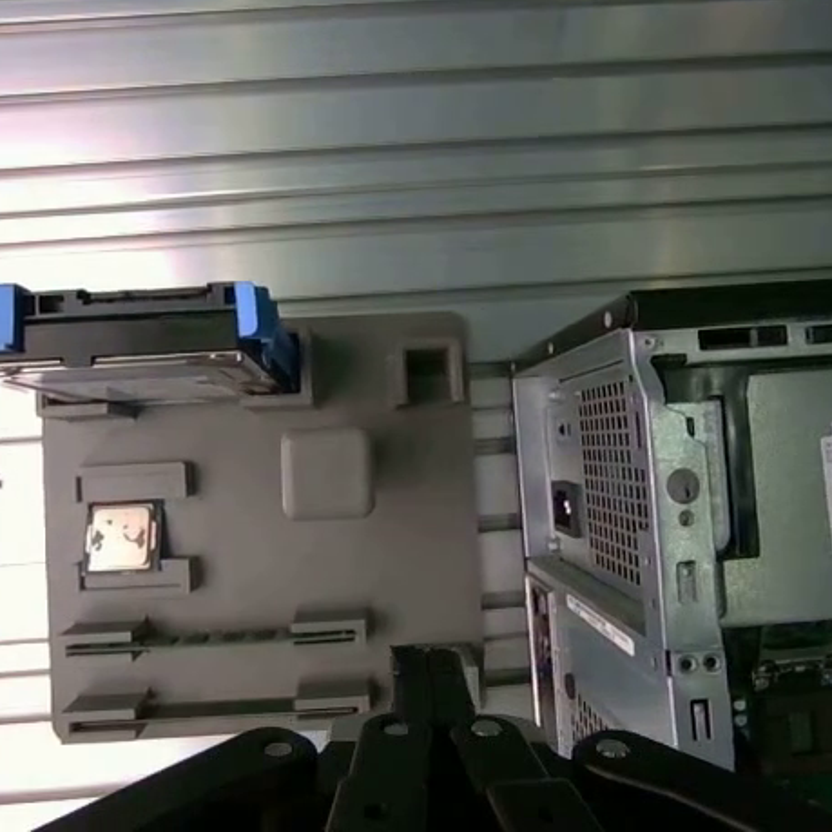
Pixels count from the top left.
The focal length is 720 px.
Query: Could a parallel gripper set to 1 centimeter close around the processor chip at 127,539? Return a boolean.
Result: False
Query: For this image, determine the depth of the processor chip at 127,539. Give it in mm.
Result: Around 350 millimeters.
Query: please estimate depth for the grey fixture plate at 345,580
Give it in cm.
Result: Around 36 centimeters.
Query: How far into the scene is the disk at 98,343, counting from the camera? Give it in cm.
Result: Around 22 centimeters.
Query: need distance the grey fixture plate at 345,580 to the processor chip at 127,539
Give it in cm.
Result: Around 11 centimeters.
